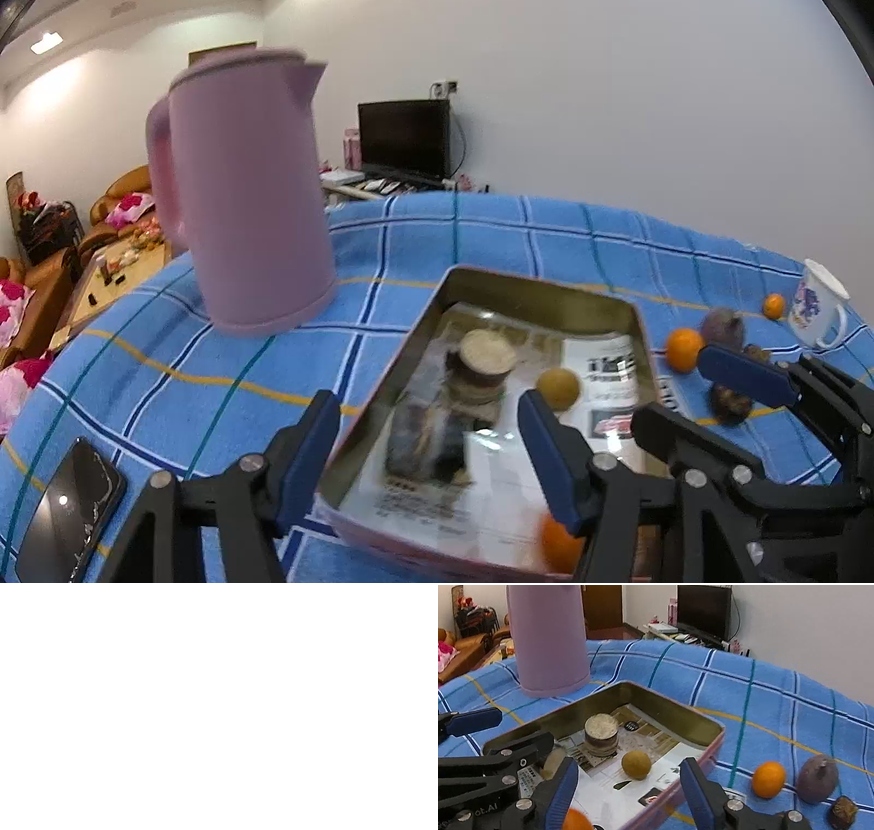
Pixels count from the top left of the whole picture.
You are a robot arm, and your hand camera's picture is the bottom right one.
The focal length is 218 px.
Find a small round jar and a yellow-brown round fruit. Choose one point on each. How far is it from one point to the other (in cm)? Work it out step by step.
Small round jar: at (601, 734), depth ≈ 21.3 cm
Yellow-brown round fruit: at (635, 765), depth ≈ 19.2 cm
Difference across the image ≈ 4.2 cm
Depth difference = 21.3 − 19.2 = 2.1 cm
Distance = √(difference across the image² + depth difference²) = √(4.2² + 2.1²) = 4.7 cm
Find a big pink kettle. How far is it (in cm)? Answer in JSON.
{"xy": [549, 631], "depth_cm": 30.4}
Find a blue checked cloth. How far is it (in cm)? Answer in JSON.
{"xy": [784, 702], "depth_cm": 26.2}
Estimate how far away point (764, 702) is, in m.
0.273
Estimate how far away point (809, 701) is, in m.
0.244
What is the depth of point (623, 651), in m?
0.410
